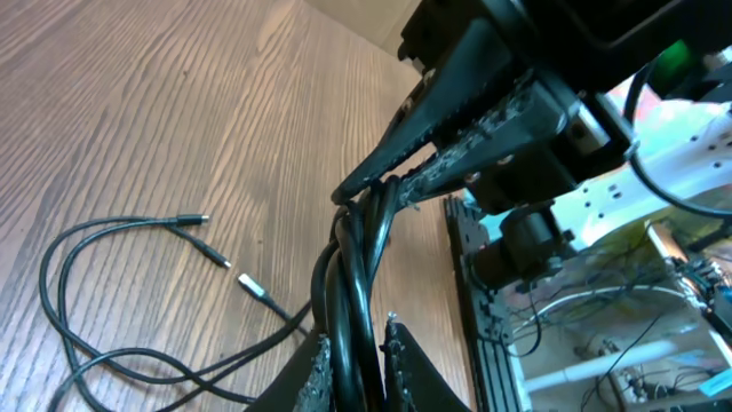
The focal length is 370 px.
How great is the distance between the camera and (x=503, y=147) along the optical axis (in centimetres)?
12.6

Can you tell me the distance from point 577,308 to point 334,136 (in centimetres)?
137.0

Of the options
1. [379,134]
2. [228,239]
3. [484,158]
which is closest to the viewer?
[484,158]

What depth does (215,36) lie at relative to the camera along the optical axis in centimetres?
55.6

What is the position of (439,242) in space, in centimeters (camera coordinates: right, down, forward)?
(11.4, 5.6, 58.4)

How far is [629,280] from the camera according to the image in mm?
1347

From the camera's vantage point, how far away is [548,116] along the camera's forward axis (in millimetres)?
126

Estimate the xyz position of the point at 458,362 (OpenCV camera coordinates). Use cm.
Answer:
(11.6, 19.8, 47.1)

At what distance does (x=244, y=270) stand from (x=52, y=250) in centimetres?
15.6

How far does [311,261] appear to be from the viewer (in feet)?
1.415

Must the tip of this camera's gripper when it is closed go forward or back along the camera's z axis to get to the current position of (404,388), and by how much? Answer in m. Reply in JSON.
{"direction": "back", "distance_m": 0.032}

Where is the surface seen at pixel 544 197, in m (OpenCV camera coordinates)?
(0.080, -0.004, 0.167)

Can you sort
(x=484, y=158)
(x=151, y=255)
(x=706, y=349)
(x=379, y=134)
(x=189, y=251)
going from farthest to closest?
(x=706, y=349) → (x=379, y=134) → (x=189, y=251) → (x=151, y=255) → (x=484, y=158)

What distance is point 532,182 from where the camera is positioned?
0.166 metres

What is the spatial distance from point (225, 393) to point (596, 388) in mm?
2261

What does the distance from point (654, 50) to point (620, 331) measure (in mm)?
1898

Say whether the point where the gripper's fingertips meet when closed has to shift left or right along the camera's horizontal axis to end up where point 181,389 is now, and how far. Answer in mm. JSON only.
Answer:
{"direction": "left", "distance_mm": 148}

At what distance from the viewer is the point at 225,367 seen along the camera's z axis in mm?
321

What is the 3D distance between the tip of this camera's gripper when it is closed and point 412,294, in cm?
40.7

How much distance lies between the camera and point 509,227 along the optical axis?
474 millimetres

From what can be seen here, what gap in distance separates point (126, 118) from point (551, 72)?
0.422 meters

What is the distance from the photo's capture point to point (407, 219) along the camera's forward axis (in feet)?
1.871

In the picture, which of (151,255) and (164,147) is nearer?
(151,255)

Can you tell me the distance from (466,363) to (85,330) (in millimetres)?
409

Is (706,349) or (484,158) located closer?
(484,158)

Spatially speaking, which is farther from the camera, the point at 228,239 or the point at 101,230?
the point at 228,239

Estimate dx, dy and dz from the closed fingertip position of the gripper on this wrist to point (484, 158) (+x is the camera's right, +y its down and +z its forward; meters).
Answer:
(0.041, -0.050, 0.031)
